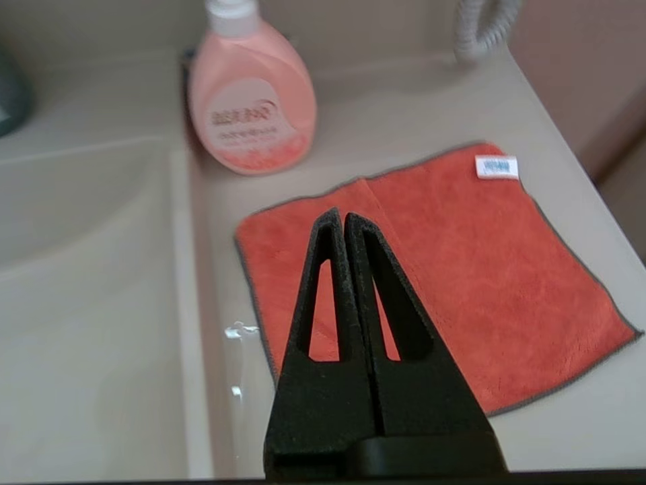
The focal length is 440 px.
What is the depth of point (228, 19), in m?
0.279
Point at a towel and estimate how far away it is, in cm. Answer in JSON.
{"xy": [532, 325], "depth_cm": 34.7}
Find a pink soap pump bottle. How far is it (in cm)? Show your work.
Location: (251, 96)
Edge pixels: (189, 87), (312, 87)
Size in pixels = 312 - 189 = 123 px
Physical size: about 9.3 cm
Depth = focal length * physical size / size in pixels = 440 * 9.3 / 123 = 33.3 cm
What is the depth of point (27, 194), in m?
0.378
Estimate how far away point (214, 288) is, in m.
0.360
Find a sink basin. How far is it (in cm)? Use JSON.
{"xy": [27, 240], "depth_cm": 41.3}
